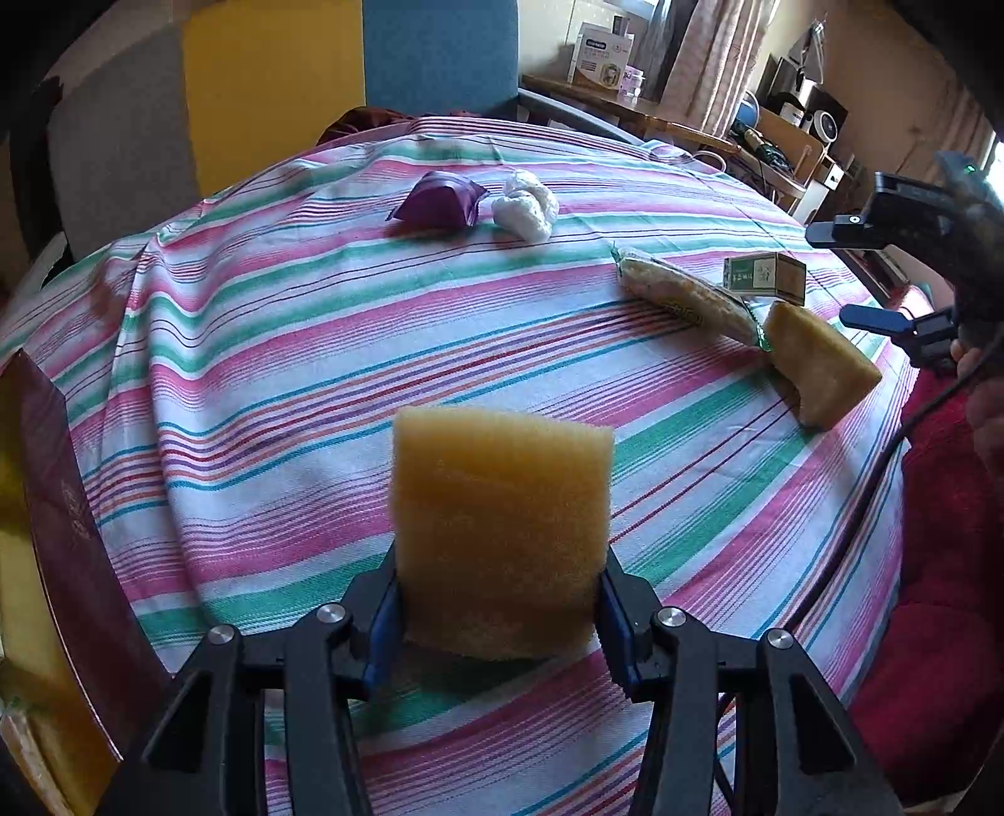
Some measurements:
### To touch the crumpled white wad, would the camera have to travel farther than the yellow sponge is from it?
yes

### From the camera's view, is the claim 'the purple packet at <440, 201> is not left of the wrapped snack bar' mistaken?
yes

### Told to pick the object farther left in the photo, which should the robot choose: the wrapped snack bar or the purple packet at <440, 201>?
the purple packet

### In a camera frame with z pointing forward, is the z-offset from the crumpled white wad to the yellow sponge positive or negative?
negative

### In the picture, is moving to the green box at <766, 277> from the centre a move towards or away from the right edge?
towards

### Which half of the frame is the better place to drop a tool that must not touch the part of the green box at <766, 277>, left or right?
left

